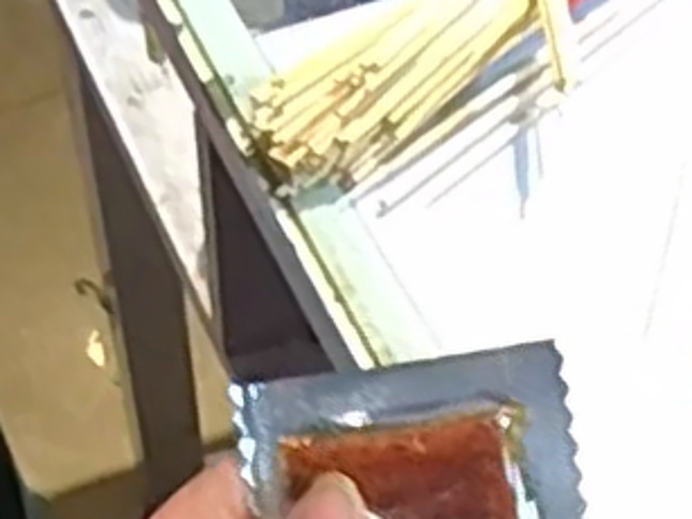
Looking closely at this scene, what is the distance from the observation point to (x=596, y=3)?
537 mm

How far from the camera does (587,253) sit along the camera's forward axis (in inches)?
19.31

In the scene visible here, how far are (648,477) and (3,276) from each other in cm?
121.8

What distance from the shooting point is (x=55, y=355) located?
4.387 ft

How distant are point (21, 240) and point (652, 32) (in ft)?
3.77

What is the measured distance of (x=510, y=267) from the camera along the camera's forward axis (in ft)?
1.58

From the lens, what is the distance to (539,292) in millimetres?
479

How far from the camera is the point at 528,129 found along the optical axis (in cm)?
50.7

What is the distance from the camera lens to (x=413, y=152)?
493 mm

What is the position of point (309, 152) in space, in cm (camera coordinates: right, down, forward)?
(-1.2, -3.5, 47.3)

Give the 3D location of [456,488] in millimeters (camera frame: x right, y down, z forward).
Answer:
(22, 47, 295)

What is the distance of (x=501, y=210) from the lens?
0.49 metres

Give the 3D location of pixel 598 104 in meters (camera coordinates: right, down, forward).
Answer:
(0.090, -0.055, 0.526)

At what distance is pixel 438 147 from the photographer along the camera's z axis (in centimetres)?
49.6
